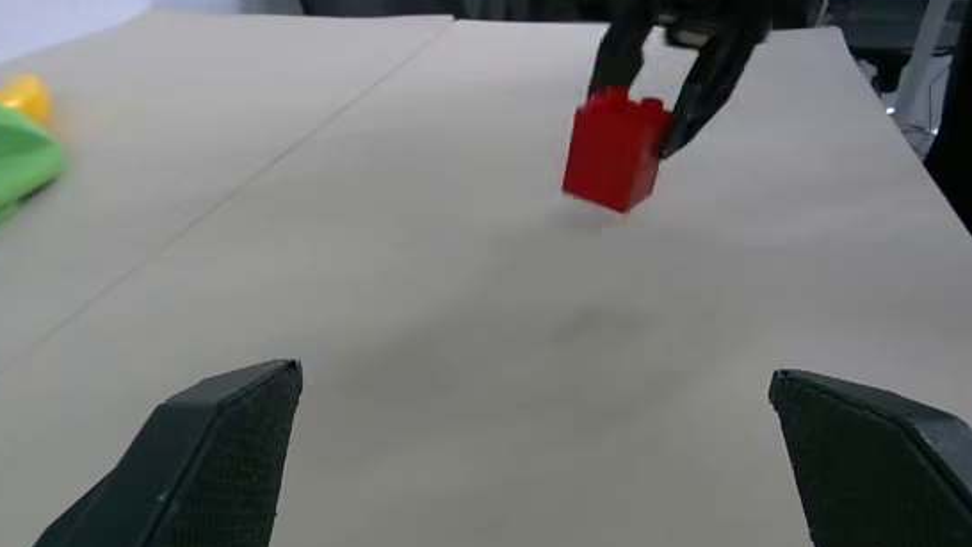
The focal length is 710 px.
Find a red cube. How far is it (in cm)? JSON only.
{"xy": [616, 148], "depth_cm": 31.2}
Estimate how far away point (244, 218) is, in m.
0.413
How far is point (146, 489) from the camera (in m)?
0.064
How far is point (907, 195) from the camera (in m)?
0.414
